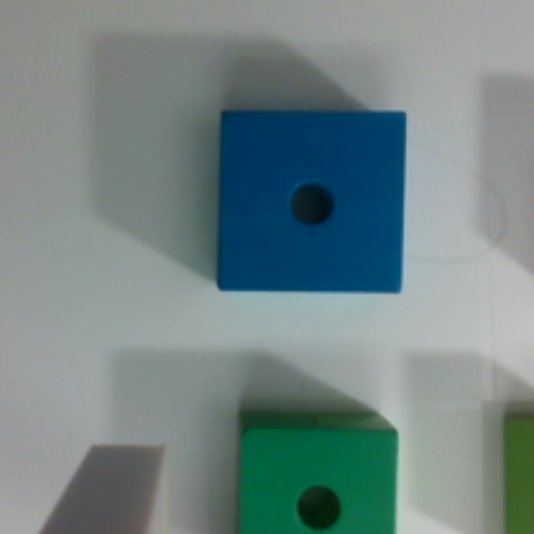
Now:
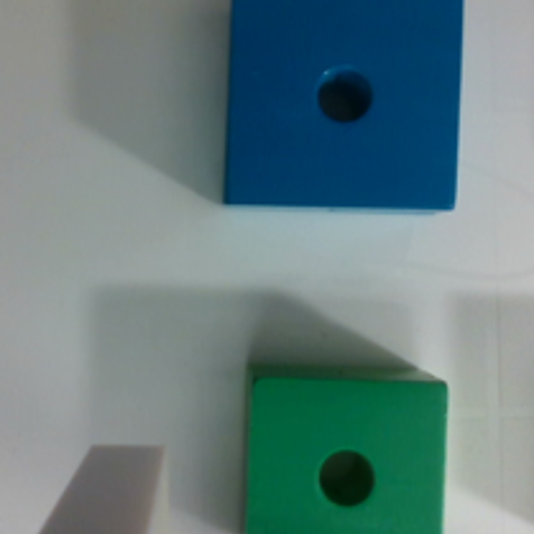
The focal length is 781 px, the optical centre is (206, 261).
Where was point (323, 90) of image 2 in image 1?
[295, 197]
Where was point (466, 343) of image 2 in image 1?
[417, 392]
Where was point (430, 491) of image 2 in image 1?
[385, 517]
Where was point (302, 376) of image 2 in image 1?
[282, 426]
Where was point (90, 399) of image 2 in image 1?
[112, 442]
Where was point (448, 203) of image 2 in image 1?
[395, 287]
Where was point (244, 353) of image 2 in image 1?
[236, 403]
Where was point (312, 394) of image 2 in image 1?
[290, 441]
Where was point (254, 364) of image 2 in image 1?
[244, 411]
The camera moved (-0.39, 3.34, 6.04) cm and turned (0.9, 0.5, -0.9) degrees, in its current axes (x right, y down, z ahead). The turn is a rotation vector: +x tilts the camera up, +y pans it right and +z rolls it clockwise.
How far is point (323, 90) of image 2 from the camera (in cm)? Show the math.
Same point in image 1: (295, 197)
Lens distortion: small
Without the rotation = (295, 197) rotated by (-0.9, -0.5, 0.9) degrees = (289, 211)
Parallax in y = 211 - 90 = 121 px
Pixels from centre = 211 - 261 = -50 px
Depth = (focal length * move down - pixels from centre * move ahead) / parallax = (781 * 3.34 - (-50) * 6.04) / 121 = (2608.54 - (-302)) / 121 = 2910.54 / 121 = 24.1 cm
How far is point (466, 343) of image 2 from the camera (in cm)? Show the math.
Same point in image 1: (417, 392)
Lens distortion: small
Without the rotation = (417, 392) rotated by (-0.9, -0.5, 0.9) degrees = (408, 408)
Parallax in y = 408 - 343 = 65 px
Pixels from centre = 408 - 261 = 147 px
Depth = (focal length * move down - pixels from centre * move ahead) / parallax = (781 * 3.34 - 147 * 6.04) / 65 = (2608.54 - 887.88) / 65 = 1720.66 / 65 = 26.5 cm
